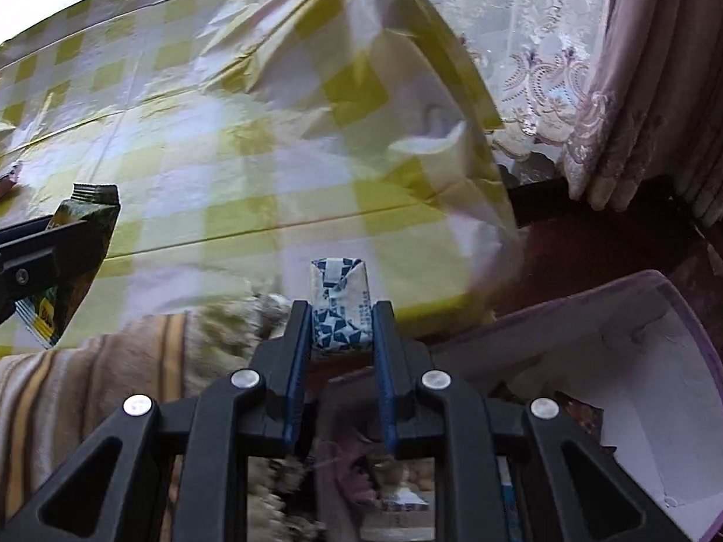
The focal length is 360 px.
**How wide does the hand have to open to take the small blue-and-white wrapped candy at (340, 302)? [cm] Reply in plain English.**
My estimate is 2.0 cm.

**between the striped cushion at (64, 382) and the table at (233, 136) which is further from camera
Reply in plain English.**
The table, it's more distant.

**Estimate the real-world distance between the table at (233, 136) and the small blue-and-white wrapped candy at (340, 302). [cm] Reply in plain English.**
~25.3 cm

